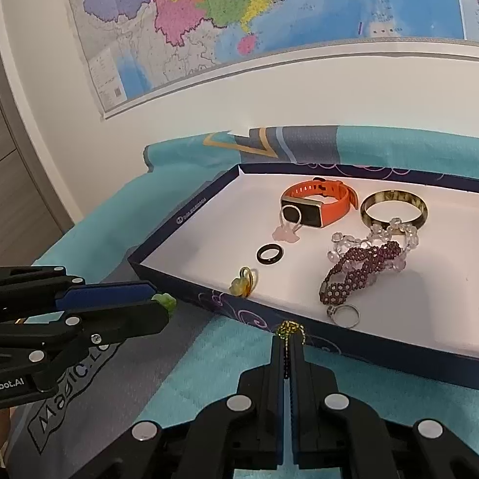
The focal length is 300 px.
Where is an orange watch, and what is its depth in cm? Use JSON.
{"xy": [315, 213], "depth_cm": 25.7}
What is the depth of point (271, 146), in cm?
40.6
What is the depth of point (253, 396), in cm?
8.6
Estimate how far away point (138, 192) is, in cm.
47.2
